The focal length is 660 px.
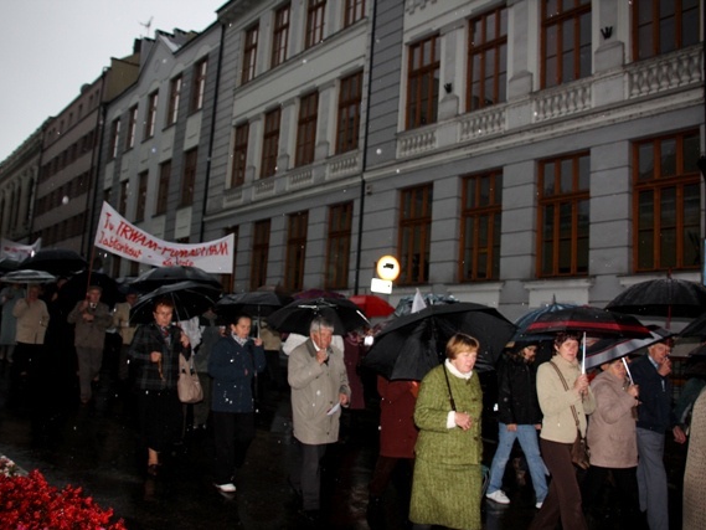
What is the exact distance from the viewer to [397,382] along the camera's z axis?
622 centimetres

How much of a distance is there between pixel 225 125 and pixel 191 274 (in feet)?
53.6

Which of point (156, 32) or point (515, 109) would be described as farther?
point (156, 32)

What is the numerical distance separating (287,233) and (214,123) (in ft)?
25.2

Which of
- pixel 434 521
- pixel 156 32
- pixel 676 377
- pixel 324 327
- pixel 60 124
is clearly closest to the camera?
pixel 434 521

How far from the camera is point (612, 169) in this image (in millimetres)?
12719

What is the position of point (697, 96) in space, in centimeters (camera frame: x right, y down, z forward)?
(605, -296, 1154)

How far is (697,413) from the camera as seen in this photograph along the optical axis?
4.17 metres

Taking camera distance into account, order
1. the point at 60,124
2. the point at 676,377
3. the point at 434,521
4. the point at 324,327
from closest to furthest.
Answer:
the point at 434,521 → the point at 324,327 → the point at 676,377 → the point at 60,124

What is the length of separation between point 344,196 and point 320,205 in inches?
47.8

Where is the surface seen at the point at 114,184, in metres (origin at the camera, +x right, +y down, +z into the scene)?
(-13.26, -4.49, 36.78)

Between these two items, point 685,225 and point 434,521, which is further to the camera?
point 685,225

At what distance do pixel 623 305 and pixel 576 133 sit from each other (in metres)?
6.12

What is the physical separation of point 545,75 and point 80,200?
1412 inches

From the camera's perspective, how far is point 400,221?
17.8 meters

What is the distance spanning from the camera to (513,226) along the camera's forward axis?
47.1 ft

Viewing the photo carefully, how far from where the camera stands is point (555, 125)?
1372 centimetres

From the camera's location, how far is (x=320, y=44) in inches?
850

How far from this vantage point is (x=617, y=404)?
5.89 metres

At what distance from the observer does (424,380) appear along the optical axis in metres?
4.95

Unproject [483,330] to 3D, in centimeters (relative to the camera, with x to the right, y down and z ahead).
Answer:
(124, 63, 626)

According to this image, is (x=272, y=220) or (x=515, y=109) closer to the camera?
(x=515, y=109)

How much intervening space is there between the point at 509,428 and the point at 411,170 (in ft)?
36.1
